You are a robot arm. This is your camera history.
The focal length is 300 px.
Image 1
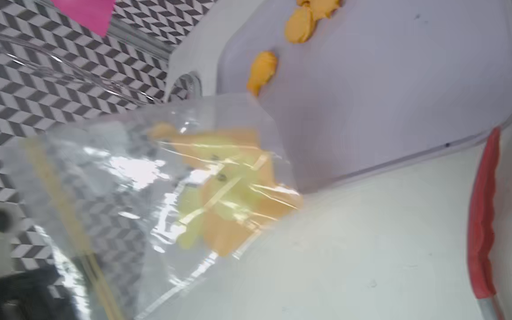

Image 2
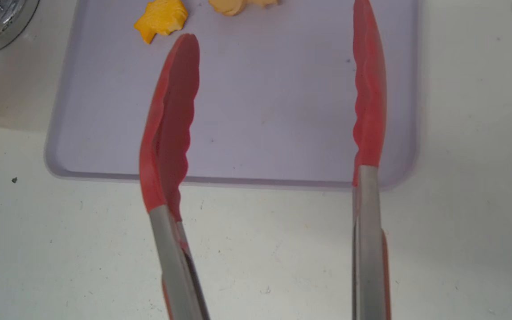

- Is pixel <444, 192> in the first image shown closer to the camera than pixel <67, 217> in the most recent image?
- Yes.
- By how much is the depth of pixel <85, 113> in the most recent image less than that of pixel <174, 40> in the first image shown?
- 17.2 inches.
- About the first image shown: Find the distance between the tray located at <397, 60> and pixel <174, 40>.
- 25.3 inches.
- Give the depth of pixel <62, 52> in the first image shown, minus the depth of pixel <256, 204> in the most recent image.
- 17.9 inches.
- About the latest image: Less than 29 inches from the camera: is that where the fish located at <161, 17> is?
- Yes.
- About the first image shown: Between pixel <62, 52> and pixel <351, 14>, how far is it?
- 26.8 inches.
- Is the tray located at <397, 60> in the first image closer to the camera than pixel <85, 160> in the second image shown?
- Yes.
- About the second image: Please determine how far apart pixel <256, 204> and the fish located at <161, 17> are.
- 8.5 inches.
